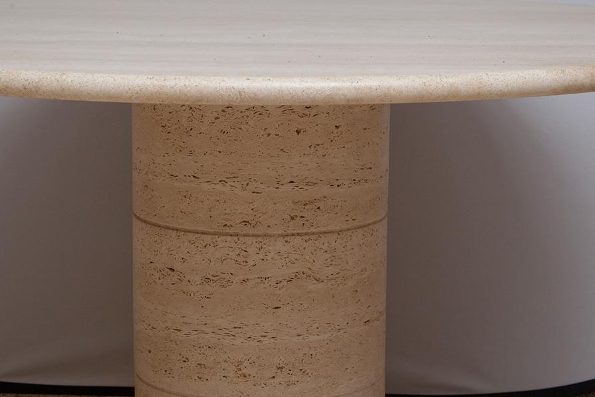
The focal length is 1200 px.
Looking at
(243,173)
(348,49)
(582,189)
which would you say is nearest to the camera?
(348,49)

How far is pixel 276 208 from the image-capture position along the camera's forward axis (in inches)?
78.7

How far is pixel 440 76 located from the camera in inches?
54.8

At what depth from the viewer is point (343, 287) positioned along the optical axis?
2.07 meters

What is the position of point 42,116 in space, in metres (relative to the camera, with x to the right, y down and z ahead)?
(-0.63, -0.20, 2.94)

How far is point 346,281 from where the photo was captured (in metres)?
2.07

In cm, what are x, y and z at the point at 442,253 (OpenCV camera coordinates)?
(36, 14, 297)

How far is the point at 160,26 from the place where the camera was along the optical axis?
197 centimetres

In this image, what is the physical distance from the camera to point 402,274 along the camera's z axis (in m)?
2.99

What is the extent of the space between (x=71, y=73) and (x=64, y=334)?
5.75 ft

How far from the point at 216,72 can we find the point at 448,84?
0.27 meters

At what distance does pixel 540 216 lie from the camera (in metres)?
2.93

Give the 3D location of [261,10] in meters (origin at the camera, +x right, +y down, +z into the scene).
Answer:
(-0.07, -0.36, 2.33)

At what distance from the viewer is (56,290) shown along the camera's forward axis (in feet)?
9.84

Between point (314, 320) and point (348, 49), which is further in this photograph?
point (314, 320)

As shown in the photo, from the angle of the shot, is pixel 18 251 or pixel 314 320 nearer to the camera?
pixel 314 320

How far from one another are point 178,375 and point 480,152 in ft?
3.75

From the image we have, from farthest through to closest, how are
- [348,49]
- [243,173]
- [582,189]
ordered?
[582,189] → [243,173] → [348,49]

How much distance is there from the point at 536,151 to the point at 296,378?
3.68ft

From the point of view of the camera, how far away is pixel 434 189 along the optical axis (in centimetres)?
294

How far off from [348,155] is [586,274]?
1131 mm

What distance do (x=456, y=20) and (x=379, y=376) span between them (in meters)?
0.65

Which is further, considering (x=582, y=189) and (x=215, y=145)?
(x=582, y=189)
